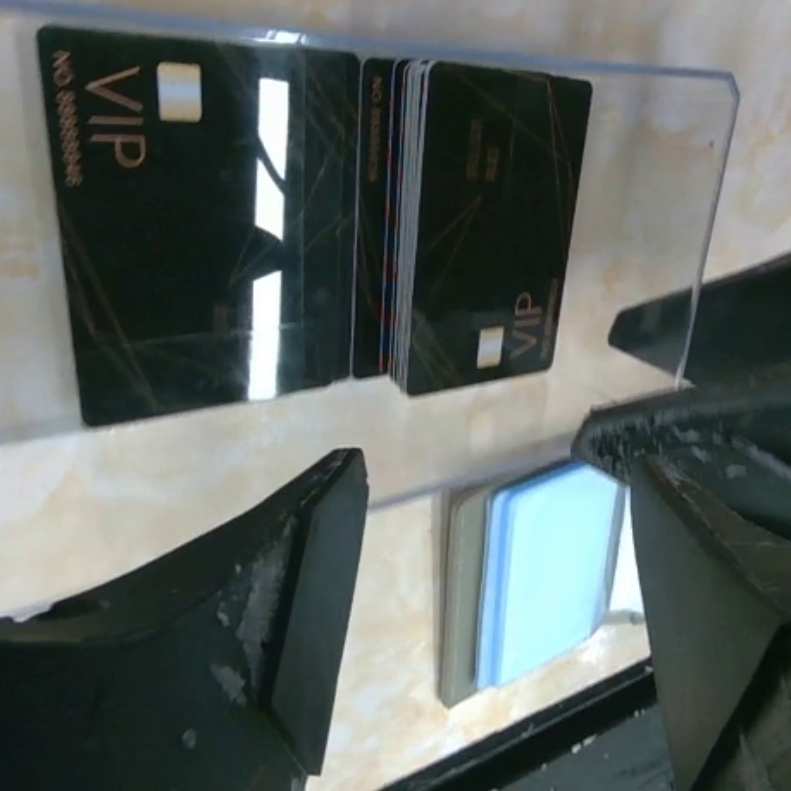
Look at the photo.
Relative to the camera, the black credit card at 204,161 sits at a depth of 16.7 cm.
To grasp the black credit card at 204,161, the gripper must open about 6.8 cm.
